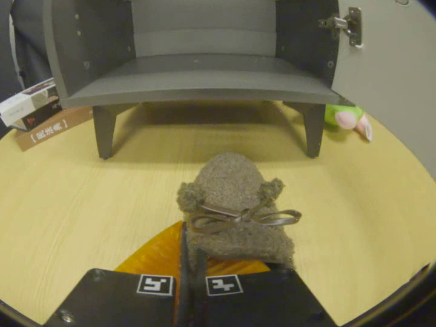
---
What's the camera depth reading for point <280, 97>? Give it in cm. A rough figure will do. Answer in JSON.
{"answer_cm": 16}

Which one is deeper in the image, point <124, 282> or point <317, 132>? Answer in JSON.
{"answer": "point <317, 132>"}

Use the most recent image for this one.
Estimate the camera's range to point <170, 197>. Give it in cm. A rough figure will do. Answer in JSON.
{"answer_cm": 20}

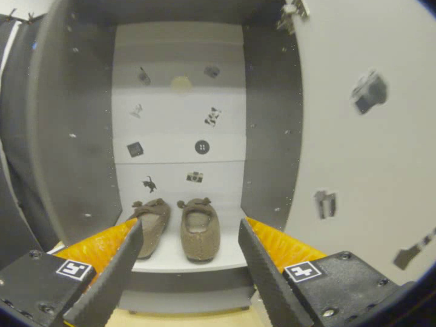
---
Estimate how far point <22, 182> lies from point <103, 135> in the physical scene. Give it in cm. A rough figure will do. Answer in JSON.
{"answer_cm": 70}

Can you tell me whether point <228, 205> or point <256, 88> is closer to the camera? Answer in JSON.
{"answer": "point <256, 88>"}

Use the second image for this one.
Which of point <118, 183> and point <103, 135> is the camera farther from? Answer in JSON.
{"answer": "point <118, 183>"}

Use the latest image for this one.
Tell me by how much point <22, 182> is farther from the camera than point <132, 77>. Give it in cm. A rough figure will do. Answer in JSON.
{"answer_cm": 16}

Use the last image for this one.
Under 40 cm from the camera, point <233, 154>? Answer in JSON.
{"answer": false}

